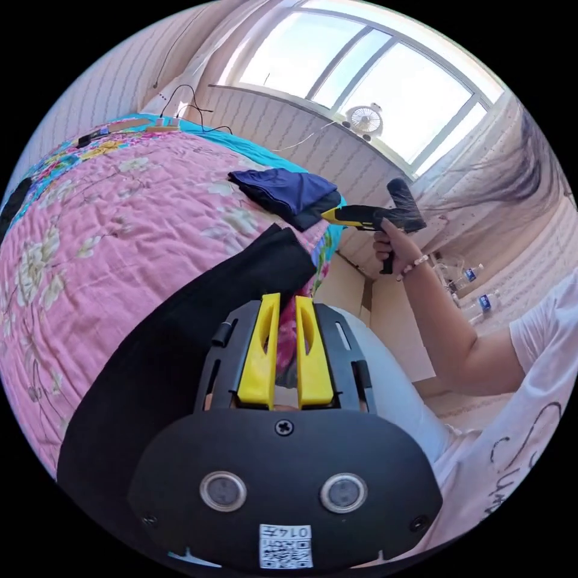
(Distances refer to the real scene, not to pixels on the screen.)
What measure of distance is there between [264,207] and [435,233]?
1.518 m

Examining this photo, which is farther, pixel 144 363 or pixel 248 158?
pixel 248 158

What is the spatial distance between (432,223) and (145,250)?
1.772m

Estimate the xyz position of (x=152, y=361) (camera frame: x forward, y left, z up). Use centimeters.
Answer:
(17.5, 18.7, -8.9)

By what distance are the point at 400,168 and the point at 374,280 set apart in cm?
130.1

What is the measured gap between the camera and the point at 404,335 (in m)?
1.118

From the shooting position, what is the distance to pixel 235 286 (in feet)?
0.925

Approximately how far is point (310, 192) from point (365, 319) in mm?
1393

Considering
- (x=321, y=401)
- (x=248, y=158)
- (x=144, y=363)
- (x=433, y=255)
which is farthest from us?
(x=433, y=255)

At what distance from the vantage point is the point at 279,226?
1.380 feet

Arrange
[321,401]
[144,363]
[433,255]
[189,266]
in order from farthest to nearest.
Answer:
1. [433,255]
2. [189,266]
3. [144,363]
4. [321,401]

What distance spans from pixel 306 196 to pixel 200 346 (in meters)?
0.542

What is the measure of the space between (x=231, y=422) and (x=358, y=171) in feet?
5.791

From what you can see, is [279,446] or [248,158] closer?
[279,446]

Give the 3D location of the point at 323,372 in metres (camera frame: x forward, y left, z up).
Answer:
(0.071, -0.015, -0.034)

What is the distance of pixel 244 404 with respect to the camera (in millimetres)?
60

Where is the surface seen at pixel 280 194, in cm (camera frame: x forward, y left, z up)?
(46.7, 3.0, 31.0)

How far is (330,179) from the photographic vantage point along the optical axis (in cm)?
136.6

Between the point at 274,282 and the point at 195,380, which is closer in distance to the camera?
the point at 195,380

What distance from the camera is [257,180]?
514 mm

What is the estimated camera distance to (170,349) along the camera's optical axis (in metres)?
0.193

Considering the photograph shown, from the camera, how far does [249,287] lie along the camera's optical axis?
298 millimetres

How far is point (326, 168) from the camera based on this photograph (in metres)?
1.301
